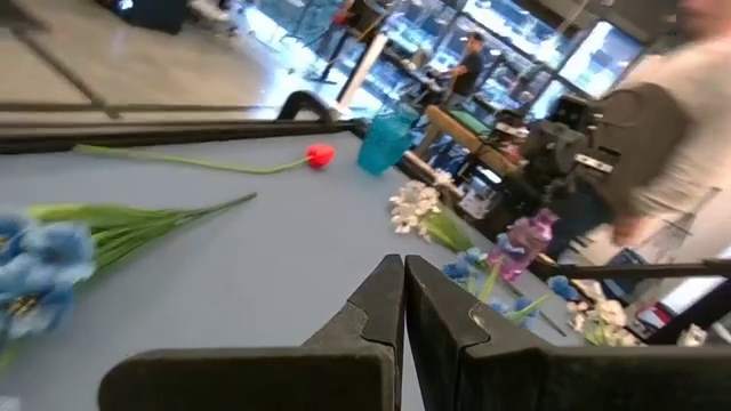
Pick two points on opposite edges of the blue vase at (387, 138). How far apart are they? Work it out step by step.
True size ≈ 8.0 cm
Endpoints: (368, 129), (408, 149)
Size in pixels = sqrt((408 - 368)^2 + (149 - 129)^2) = 45 px
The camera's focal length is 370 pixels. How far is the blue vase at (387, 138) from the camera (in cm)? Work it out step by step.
Depth = focal length * true size / size in pixels = 370 * 8.0 / 45 = 65.8 cm
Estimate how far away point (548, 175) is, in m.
0.673
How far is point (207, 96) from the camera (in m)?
2.624
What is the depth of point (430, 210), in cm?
59.8
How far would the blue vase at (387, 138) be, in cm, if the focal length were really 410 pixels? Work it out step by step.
Depth = focal length * true size / size in pixels = 410 * 8.0 / 45 = 72.9 cm
